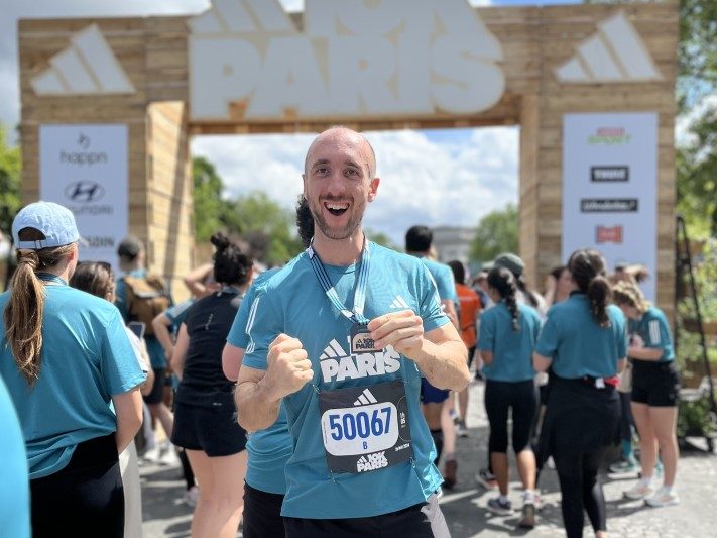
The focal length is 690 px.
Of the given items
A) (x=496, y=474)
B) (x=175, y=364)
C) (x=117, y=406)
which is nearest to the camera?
(x=117, y=406)

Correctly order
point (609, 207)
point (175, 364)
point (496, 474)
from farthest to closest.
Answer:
point (609, 207), point (496, 474), point (175, 364)

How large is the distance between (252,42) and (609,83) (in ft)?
14.3

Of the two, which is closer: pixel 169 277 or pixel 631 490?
pixel 631 490

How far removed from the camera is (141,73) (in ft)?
28.2

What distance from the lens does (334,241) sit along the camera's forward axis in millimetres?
2092

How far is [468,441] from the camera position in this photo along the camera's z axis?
816 centimetres

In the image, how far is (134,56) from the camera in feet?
28.2

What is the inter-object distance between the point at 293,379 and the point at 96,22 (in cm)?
826

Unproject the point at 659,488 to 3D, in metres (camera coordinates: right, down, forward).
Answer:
(2.64, 1.92, 6.01)

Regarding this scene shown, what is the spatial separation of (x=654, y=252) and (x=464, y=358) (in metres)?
6.80

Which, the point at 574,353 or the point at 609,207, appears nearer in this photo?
the point at 574,353

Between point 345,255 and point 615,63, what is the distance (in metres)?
7.28

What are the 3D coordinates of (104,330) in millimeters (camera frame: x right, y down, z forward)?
(-950, 230, 2571)

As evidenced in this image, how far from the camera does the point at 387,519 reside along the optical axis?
198 cm

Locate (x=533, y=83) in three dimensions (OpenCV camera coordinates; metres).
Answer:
(2.14, -2.26, 8.35)

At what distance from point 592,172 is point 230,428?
601 centimetres

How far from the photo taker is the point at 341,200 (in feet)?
6.67

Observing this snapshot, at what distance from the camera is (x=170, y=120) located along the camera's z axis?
9267mm

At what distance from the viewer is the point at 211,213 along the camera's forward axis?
210ft

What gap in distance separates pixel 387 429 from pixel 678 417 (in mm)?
6515

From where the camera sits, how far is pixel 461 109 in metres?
8.46

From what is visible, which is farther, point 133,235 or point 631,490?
point 133,235
